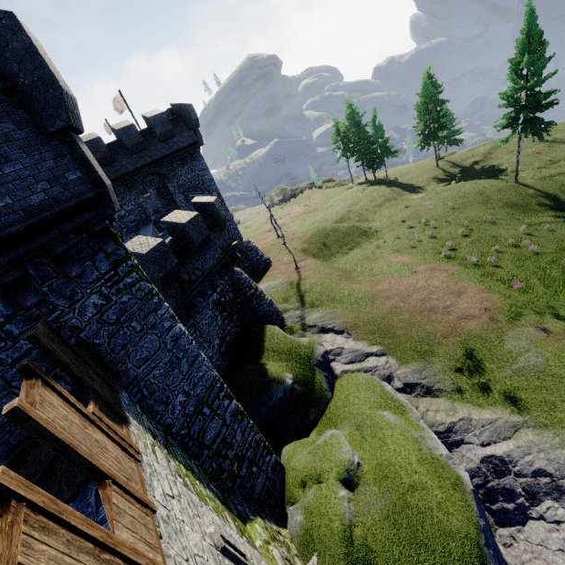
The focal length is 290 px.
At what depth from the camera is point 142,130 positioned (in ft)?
72.6

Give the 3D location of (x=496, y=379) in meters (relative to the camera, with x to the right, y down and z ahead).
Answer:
(9.75, 4.41, 13.32)

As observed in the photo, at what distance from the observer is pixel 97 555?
2248 mm

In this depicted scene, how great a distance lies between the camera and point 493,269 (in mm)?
18899

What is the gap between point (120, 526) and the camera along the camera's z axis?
2794mm

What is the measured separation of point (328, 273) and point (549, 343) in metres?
14.9

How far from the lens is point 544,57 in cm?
2491

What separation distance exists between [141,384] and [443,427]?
12921 millimetres

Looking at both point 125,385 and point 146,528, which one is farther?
point 125,385

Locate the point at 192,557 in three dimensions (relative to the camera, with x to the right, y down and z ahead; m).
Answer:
(-1.18, 3.59, 3.78)

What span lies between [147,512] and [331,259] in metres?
27.2

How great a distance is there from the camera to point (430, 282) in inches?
783

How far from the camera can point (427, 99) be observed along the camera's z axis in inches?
1665

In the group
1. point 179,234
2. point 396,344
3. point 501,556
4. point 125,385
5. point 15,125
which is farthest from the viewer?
point 396,344

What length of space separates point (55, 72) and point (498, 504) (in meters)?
18.3

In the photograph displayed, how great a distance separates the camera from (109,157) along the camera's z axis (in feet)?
68.3

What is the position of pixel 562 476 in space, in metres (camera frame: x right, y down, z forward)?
(9.49, 6.59, 9.92)

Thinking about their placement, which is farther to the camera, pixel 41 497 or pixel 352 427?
pixel 352 427

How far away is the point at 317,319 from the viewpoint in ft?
67.4

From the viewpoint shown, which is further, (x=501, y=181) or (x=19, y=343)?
(x=501, y=181)

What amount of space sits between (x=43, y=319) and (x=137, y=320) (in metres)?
2.55

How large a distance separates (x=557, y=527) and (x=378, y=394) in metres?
6.63

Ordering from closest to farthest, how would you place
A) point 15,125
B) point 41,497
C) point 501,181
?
point 41,497, point 15,125, point 501,181
